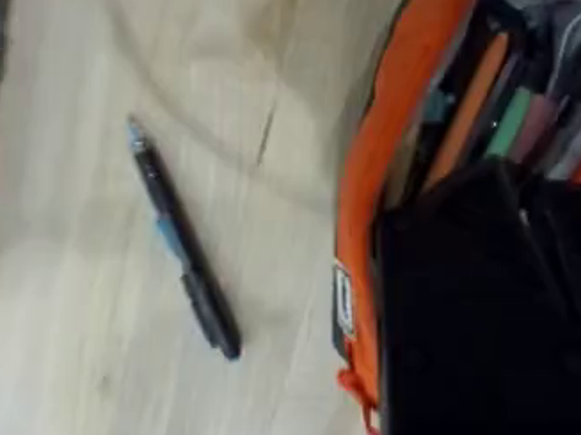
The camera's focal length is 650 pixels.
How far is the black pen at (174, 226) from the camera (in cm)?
35.5
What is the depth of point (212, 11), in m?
0.323
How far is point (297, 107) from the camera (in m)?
0.335
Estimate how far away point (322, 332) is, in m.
0.367
